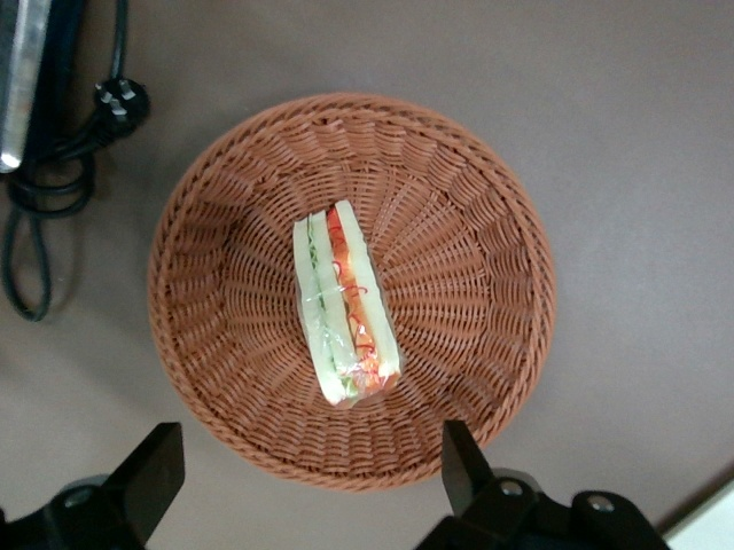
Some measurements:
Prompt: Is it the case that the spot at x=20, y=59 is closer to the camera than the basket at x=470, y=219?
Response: Yes.

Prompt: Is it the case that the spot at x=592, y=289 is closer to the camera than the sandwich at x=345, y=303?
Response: No.

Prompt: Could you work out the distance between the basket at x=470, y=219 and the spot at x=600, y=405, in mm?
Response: approx 194 millimetres

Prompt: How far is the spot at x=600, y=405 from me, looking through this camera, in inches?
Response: Maybe 14.7 inches.

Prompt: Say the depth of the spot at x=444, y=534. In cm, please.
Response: The spot at x=444, y=534 sits about 8.3 centimetres away.

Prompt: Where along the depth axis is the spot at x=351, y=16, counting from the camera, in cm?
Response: It's roughly 33.3 centimetres from the lens.

